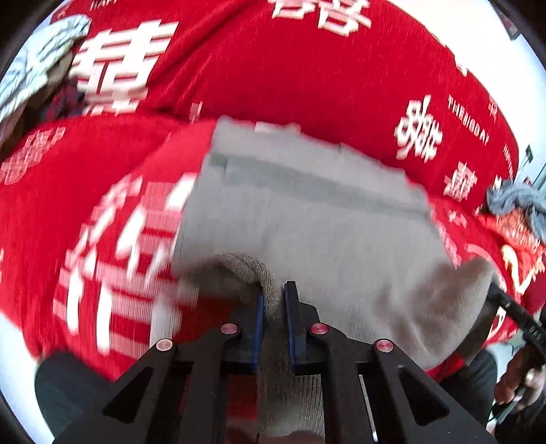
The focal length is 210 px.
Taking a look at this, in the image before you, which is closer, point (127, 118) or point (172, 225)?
point (172, 225)

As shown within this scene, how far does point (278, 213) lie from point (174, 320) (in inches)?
5.91

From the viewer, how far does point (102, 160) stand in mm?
238

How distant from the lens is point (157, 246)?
174mm

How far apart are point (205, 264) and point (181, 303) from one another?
1.55 inches

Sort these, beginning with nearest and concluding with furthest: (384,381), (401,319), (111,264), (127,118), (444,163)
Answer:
(384,381)
(111,264)
(401,319)
(127,118)
(444,163)

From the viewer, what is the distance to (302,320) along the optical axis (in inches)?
3.57

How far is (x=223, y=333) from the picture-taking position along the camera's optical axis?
7.5 cm

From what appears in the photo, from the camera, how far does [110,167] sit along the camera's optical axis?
0.240m

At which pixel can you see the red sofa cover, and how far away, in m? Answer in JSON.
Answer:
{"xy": [273, 75], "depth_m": 0.361}

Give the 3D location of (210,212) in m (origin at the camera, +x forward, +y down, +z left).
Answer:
(0.206, -0.021, 0.065)

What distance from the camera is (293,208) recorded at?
0.241 meters

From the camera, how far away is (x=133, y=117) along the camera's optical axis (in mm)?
346

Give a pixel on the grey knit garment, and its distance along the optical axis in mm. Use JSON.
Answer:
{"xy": [307, 219], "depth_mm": 237}

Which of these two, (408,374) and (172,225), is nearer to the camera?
(408,374)

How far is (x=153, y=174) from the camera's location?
0.238 m

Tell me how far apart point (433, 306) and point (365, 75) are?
1.602 feet

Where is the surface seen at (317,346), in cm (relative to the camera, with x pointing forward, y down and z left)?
(7.4, 4.5, -1.7)

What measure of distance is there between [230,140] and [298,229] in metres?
0.171
